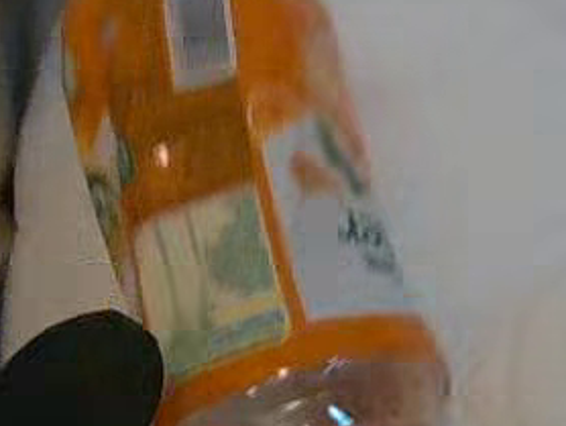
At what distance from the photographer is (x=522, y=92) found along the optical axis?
0.618ft

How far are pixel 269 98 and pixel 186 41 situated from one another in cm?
1.8

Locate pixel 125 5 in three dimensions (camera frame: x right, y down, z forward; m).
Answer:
(-0.027, -0.036, 0.154)

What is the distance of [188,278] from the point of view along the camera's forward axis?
0.129 metres

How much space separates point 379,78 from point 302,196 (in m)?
0.079

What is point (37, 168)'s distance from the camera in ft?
0.741

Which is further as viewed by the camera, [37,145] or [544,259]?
[37,145]

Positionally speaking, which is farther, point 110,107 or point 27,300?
point 27,300

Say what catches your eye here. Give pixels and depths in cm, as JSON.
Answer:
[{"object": "orange-labelled bottle", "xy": [235, 255], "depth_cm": 12.7}]

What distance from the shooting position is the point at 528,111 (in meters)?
0.186

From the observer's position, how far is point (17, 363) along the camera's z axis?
8.9 cm

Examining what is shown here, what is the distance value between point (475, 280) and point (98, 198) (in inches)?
2.99

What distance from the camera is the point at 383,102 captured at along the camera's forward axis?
198 mm

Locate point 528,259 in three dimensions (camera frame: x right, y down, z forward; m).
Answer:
(0.050, 0.010, 0.169)

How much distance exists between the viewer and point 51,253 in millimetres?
216

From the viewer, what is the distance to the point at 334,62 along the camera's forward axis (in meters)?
0.158

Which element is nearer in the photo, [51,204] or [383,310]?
[383,310]
